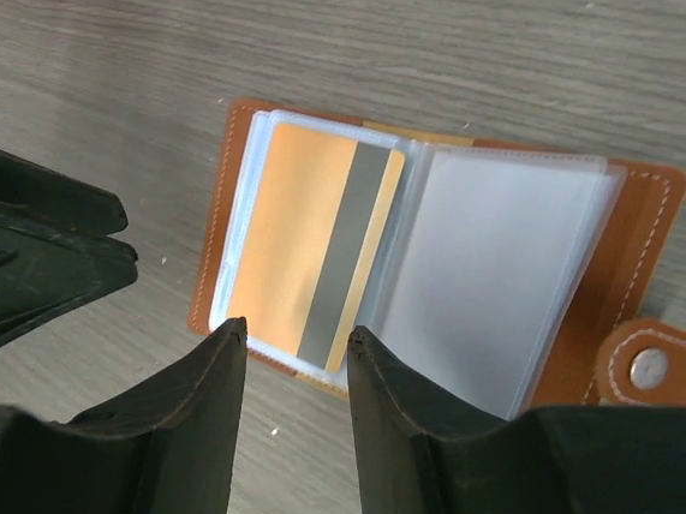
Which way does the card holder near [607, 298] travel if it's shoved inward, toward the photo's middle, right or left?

left

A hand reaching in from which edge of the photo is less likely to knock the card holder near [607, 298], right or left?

left

